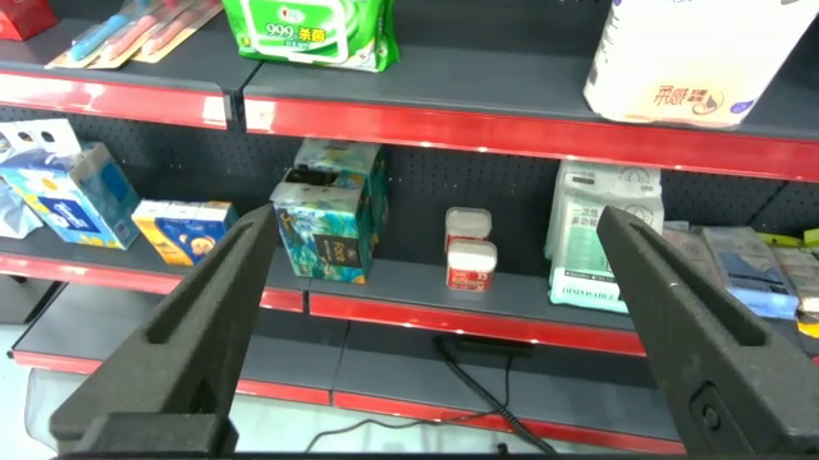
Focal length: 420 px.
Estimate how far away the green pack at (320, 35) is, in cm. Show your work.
Physical span ≈ 18.0 cm
Edges: (234, 35), (393, 35)
Span in pixels = 393 - 234 = 159 px
Distance = focal length * physical span / span in pixels = 420 * 18.0 / 159 = 47.5 cm
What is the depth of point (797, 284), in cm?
74.3
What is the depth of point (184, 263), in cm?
74.8
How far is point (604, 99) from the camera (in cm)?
42.0
